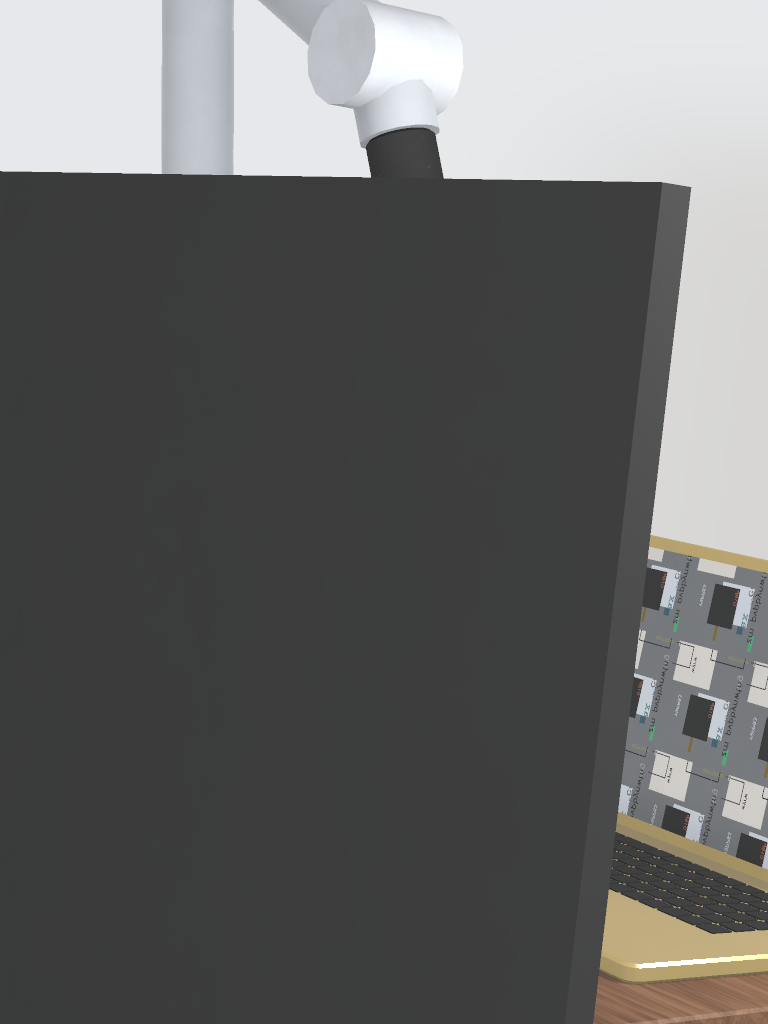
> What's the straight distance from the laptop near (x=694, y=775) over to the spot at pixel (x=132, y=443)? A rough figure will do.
47 cm
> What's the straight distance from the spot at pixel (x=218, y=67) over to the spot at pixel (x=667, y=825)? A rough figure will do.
93 cm
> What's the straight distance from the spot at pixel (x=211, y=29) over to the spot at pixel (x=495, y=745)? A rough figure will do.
114 cm
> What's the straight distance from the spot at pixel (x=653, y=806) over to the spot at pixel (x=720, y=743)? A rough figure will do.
8 cm
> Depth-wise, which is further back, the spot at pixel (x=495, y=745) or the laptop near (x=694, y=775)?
the laptop near (x=694, y=775)
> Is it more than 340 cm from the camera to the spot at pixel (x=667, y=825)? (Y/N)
N
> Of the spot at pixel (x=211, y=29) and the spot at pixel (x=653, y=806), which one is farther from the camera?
the spot at pixel (x=211, y=29)
